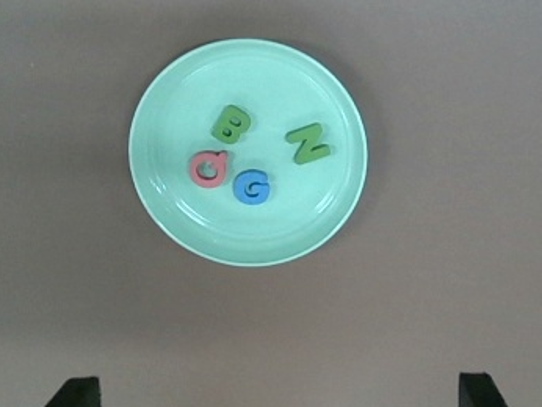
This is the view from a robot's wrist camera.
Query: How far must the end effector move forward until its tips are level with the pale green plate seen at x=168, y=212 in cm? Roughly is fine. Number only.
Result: 37
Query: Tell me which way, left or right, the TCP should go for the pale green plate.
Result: left
